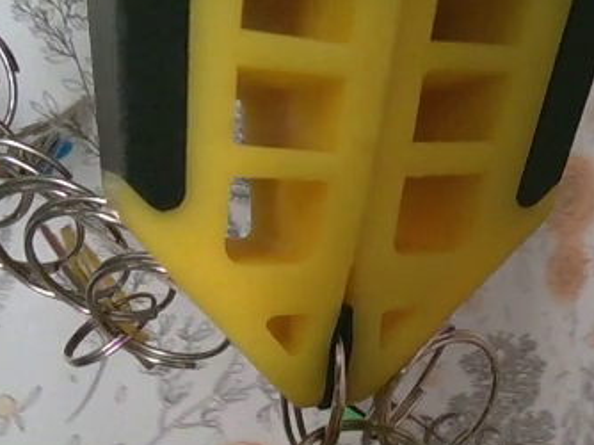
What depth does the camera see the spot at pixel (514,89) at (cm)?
7.6

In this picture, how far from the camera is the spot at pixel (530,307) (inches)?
14.0

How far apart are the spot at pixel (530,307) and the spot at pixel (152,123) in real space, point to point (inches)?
12.8

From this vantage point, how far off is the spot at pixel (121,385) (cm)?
28.0

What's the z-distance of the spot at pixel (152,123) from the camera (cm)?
6.6

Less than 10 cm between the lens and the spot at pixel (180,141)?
Yep

